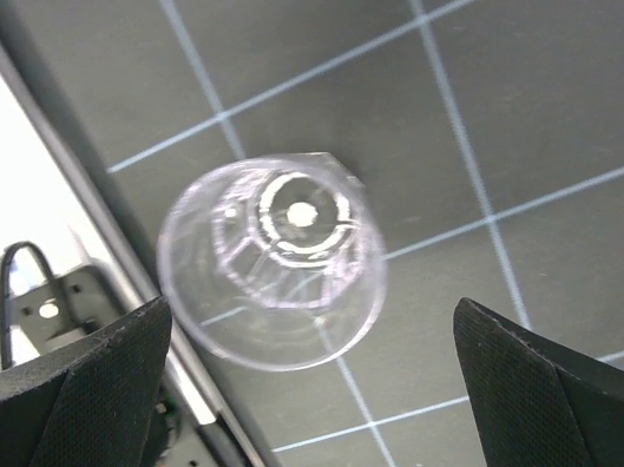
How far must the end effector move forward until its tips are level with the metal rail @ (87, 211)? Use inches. 4.3 in.
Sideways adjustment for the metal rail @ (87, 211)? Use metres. Left by 0.131 m.
